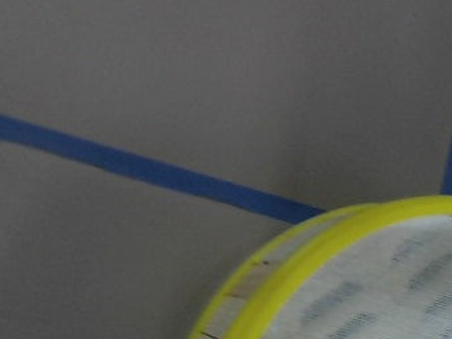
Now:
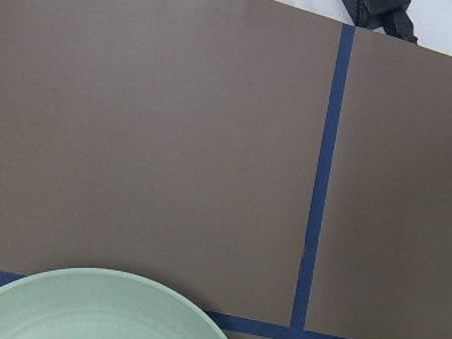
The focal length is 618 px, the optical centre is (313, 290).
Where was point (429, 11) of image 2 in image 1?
out of view
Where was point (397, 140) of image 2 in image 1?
out of view
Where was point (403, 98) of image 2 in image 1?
out of view
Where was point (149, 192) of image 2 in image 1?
out of view
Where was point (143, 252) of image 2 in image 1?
out of view
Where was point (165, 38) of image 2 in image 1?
out of view
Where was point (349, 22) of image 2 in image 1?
out of view
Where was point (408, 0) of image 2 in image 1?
out of view
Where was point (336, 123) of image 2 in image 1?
out of view
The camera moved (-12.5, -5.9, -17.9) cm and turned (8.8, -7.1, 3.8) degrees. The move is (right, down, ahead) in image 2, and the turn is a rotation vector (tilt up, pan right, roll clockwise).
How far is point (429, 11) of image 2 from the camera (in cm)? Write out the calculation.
Match in image 1: out of view, so can't triangulate
Estimated depth ≈ 56.6 cm
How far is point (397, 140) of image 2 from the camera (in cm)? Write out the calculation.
Match in image 1: out of view, so can't triangulate
Estimated depth ≈ 46.1 cm
